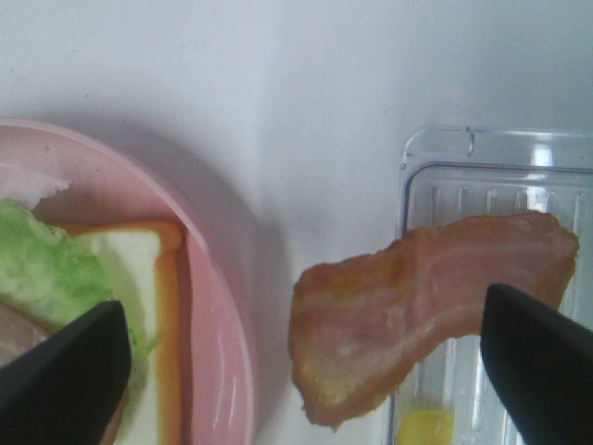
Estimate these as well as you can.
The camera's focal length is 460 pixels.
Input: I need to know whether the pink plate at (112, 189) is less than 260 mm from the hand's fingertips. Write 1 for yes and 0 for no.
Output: 1
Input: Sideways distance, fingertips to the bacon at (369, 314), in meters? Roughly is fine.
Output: right by 0.02 m
